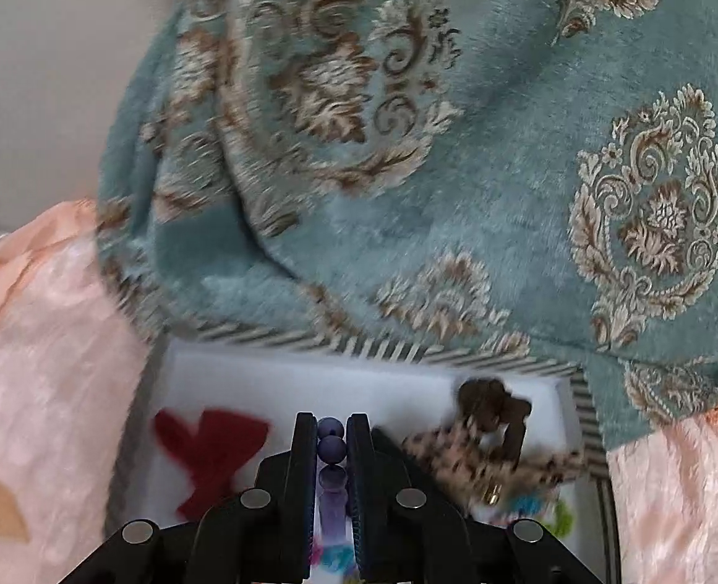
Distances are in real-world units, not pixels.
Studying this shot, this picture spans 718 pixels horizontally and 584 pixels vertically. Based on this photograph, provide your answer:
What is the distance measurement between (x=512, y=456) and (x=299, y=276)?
210mm

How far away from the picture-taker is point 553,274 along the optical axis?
0.28 metres

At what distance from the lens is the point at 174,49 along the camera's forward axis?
0.20 m

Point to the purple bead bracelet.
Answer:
(331, 448)

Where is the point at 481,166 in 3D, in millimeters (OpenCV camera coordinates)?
(89, -92, 256)

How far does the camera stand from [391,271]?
0.30 m

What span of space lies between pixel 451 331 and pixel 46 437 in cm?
31.6

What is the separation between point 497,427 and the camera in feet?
0.81

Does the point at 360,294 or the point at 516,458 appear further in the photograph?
the point at 360,294

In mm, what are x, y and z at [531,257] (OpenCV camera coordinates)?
(137, -30, 282)

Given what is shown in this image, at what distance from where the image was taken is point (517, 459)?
232 millimetres

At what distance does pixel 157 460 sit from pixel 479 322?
0.843 feet

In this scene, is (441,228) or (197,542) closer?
(197,542)

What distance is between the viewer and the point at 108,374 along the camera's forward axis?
235 millimetres

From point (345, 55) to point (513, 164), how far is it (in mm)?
143

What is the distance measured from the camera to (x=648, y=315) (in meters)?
0.30

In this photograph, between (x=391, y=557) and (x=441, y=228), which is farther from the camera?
(x=441, y=228)

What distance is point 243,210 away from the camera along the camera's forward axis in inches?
10.91
